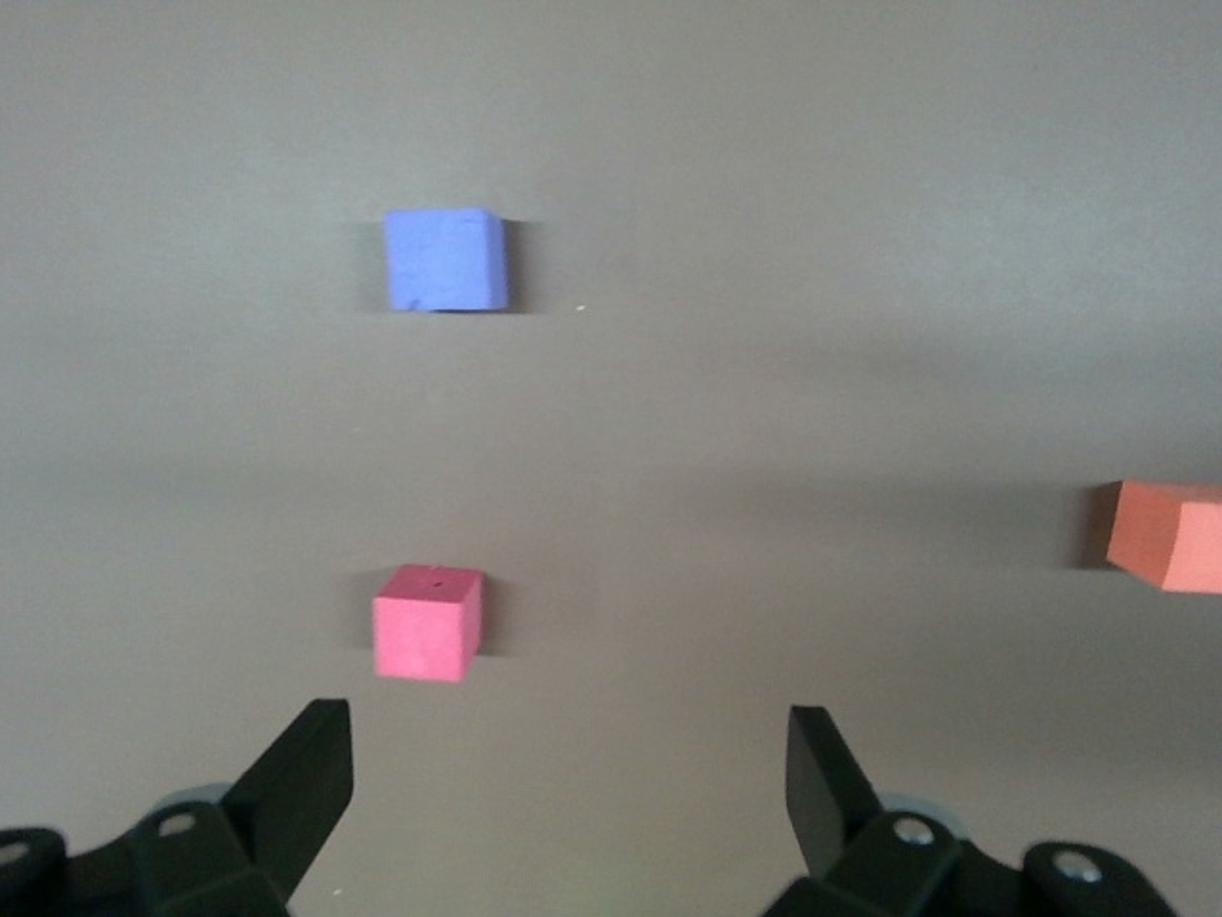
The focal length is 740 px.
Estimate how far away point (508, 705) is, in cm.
57.6
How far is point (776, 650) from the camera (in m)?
0.555
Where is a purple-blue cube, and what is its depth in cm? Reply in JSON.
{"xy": [443, 253], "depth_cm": 44.3}
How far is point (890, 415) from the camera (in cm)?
51.0
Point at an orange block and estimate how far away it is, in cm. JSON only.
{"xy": [1169, 524], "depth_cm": 46.9}
